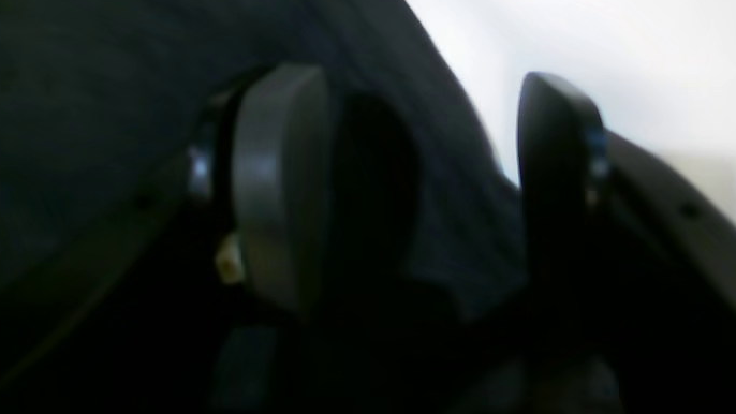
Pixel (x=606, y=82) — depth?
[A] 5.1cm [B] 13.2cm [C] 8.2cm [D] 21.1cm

B

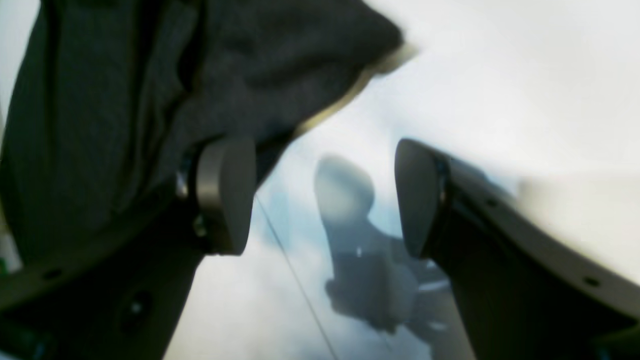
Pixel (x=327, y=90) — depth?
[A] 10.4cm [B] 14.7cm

B

